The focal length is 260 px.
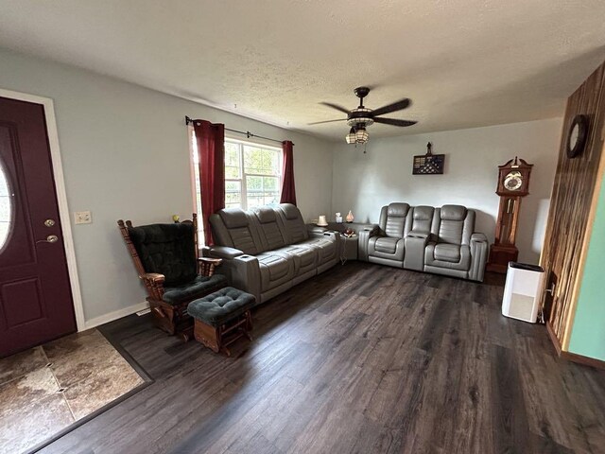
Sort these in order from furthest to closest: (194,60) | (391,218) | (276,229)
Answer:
1. (391,218)
2. (276,229)
3. (194,60)

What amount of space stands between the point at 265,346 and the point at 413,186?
4.07 metres

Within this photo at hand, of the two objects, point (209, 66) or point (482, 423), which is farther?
point (209, 66)

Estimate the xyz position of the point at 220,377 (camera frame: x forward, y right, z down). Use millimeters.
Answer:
(1877, -596, 1100)

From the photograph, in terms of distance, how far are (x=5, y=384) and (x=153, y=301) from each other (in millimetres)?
1010

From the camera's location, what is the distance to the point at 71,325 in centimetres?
238

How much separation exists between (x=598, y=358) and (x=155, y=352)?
3.53 meters

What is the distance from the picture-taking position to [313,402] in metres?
1.67

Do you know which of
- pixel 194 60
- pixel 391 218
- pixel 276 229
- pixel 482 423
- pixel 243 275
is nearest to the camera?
pixel 482 423

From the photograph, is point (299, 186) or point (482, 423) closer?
point (482, 423)

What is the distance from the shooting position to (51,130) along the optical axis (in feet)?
7.05

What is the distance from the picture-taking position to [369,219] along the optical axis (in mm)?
5574

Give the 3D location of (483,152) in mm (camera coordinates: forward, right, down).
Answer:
(4250, 2989, -1225)

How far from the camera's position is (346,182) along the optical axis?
5762mm

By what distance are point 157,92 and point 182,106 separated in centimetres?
29

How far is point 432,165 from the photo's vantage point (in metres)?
4.66

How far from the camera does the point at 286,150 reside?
14.5ft

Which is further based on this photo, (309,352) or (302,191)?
(302,191)

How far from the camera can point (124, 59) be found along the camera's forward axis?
205cm

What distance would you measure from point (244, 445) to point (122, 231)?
2.08 metres

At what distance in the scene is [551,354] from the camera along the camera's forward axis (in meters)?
2.16

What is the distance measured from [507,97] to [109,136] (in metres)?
4.18

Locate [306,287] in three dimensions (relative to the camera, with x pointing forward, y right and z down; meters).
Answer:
(3.55, 0.06, 0.83)
